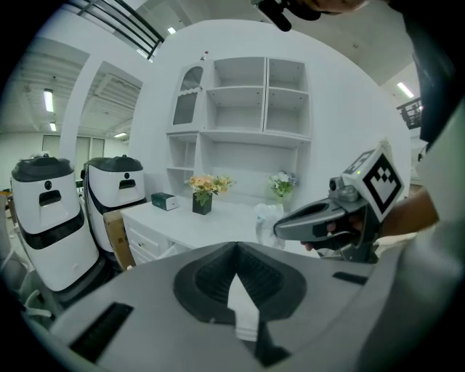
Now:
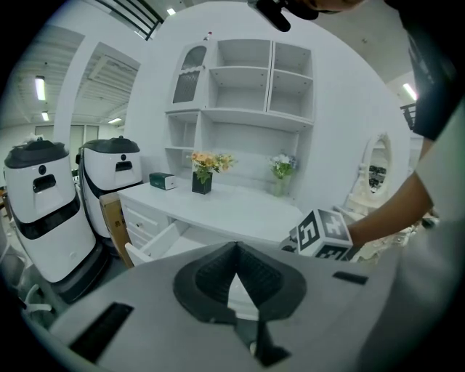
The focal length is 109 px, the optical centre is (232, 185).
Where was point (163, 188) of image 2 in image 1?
[164, 209]
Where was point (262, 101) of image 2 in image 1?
[259, 120]
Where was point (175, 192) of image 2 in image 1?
[176, 212]
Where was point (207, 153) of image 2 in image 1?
[205, 177]
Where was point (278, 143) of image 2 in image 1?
[277, 160]
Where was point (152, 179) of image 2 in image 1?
[154, 199]
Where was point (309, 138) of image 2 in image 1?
[307, 154]
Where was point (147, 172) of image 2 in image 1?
[149, 190]
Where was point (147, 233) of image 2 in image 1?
[148, 252]
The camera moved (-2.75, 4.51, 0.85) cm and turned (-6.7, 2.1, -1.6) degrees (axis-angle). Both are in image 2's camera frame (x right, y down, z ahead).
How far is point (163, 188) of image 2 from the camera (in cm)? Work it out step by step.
Same point in image 1: (164, 209)
Lens distortion: too large to triangulate
Estimated depth ≈ 58.8 cm
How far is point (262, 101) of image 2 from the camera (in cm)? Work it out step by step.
Same point in image 1: (259, 120)
Lens distortion: too large to triangulate
Estimated depth ≈ 73.2 cm
